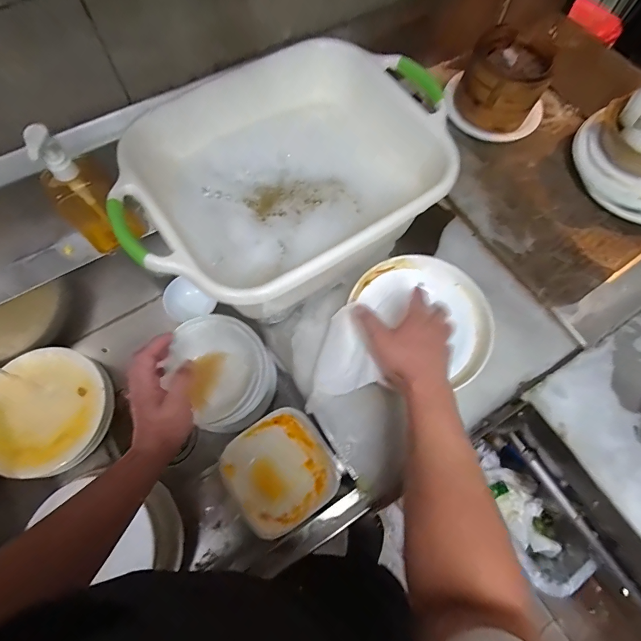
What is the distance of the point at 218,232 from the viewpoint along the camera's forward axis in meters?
0.569

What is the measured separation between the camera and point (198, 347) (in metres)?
0.662

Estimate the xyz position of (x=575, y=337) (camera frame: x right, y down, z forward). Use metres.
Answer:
(0.413, 0.028, 0.615)

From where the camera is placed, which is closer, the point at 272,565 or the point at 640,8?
the point at 272,565

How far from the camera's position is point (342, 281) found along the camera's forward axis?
644mm

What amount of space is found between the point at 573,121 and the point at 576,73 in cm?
19.0

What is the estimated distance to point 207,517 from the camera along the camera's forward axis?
2.293 feet

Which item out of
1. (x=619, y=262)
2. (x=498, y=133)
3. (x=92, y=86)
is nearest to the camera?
(x=92, y=86)

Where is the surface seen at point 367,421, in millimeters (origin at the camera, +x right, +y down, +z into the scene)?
(71, 154, 575)

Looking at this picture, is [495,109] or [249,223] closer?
[249,223]

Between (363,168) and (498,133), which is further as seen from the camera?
(498,133)

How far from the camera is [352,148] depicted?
0.587 metres

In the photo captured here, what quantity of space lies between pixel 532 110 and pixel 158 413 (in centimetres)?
84.8

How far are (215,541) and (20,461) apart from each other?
383 mm

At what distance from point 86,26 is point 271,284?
0.387m

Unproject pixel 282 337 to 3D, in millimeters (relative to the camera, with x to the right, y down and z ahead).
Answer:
(-61, 28, 613)

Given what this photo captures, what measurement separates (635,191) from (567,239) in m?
0.153

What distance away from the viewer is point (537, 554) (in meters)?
0.796

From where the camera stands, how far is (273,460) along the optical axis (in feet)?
1.920

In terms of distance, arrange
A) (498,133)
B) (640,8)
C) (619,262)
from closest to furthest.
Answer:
(619,262)
(498,133)
(640,8)

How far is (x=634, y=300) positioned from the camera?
2.106 feet

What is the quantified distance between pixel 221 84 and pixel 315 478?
2.010ft

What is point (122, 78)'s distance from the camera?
1.743 feet
